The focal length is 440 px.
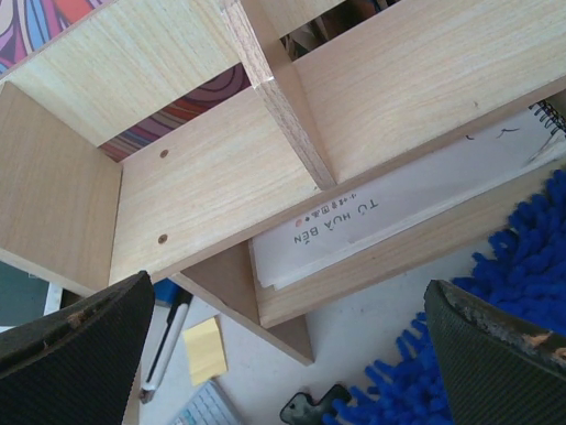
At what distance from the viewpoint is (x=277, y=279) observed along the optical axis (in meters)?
0.400

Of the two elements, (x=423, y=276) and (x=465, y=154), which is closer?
(x=465, y=154)

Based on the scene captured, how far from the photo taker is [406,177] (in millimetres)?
384

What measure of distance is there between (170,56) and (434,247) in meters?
0.256

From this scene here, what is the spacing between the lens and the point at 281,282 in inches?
15.76

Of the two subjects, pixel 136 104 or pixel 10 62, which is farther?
pixel 10 62

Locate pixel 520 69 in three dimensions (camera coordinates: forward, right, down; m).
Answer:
(0.254, 0.139, -0.083)

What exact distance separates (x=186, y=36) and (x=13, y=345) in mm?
287

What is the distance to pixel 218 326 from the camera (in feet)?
1.857

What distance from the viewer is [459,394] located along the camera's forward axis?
117 millimetres

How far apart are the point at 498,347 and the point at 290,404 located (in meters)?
0.403

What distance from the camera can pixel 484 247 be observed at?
0.461 metres

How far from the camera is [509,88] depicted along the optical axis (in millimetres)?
250

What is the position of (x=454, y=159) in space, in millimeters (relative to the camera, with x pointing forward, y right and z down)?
(370, 146, -45)

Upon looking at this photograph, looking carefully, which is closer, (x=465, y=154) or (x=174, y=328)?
(x=465, y=154)

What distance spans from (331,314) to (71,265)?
29.6cm

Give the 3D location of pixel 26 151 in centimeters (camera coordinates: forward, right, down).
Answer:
(31.6, -18.3, -4.3)

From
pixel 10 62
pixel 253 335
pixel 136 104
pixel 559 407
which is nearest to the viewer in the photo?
pixel 559 407

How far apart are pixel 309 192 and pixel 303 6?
0.489ft

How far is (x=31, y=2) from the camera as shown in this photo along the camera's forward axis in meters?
0.613

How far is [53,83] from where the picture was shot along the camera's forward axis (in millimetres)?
334

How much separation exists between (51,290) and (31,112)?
137 millimetres

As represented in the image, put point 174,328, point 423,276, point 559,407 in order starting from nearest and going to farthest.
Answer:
point 559,407, point 423,276, point 174,328
